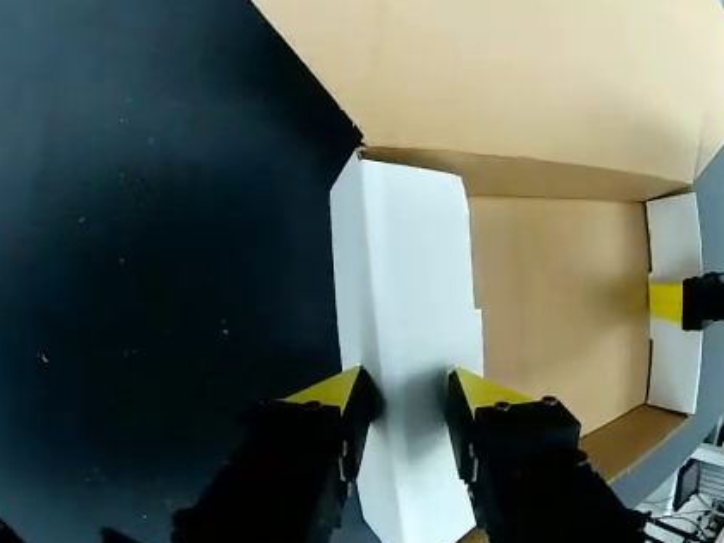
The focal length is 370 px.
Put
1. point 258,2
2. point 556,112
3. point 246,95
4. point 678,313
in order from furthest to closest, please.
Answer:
point 678,313 > point 246,95 > point 556,112 > point 258,2

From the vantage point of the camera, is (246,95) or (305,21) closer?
(305,21)

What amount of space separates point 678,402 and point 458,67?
22.0 cm

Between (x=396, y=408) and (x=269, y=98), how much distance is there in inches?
4.60

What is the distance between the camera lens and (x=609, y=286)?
16.2 cm

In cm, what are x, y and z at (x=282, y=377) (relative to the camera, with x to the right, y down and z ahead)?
(-2.9, 3.8, 12.5)

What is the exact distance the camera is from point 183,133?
116 mm

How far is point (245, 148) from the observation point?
0.400ft

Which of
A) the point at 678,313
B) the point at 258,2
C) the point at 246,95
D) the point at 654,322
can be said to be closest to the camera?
the point at 258,2

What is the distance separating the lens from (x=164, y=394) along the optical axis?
11.4 cm

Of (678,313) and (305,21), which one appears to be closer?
(305,21)

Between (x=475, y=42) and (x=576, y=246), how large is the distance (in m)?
0.119

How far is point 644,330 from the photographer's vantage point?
0.560 ft

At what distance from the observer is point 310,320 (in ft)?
0.421

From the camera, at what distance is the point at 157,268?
11.5cm

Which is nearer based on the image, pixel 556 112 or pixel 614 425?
pixel 556 112

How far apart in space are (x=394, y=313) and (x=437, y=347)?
1.7 centimetres

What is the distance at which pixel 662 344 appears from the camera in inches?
6.23

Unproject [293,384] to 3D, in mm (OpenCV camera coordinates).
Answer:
(-26, 41, 126)

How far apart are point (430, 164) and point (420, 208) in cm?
1.5

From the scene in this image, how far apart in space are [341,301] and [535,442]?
78mm

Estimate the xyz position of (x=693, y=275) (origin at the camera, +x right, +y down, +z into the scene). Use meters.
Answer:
(0.180, 0.008, 0.137)

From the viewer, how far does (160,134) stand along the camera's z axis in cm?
11.3
